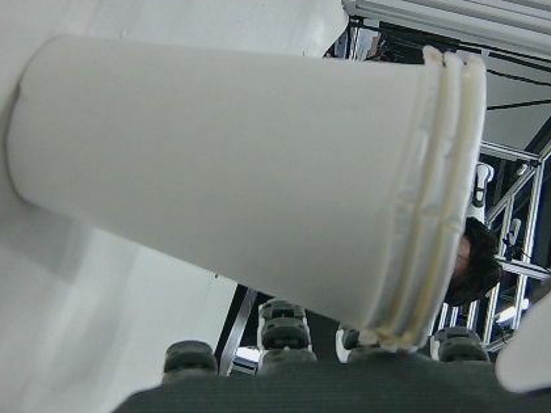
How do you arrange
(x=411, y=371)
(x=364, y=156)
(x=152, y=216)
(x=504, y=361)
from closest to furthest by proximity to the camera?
1. (x=504, y=361)
2. (x=411, y=371)
3. (x=364, y=156)
4. (x=152, y=216)

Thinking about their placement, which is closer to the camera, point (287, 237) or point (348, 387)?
point (348, 387)

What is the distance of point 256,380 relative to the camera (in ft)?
0.326

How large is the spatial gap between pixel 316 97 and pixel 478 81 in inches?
1.49

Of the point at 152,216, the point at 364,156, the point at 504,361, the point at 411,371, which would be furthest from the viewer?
the point at 152,216

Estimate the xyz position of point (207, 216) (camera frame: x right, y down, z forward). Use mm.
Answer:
(-16, 2, 148)

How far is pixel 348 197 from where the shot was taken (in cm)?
13.3

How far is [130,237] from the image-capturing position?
0.170 m

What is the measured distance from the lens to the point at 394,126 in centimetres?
13.3

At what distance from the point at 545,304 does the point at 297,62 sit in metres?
0.094

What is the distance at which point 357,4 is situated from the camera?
64.5 cm

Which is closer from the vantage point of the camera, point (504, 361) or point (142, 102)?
point (504, 361)

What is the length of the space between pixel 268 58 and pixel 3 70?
0.219ft

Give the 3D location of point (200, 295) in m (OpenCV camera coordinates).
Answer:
(-0.053, 0.063, 0.437)

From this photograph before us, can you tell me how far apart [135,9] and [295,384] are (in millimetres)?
163

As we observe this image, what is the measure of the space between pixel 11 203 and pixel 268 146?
0.276 ft

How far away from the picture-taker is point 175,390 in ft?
0.321

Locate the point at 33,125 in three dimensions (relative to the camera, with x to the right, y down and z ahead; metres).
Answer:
(-0.063, -0.021, 0.162)

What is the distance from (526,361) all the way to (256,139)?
81mm

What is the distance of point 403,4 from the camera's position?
635mm

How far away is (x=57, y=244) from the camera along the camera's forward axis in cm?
21.1

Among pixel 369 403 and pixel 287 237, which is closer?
pixel 369 403

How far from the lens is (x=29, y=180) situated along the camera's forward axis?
0.556 ft
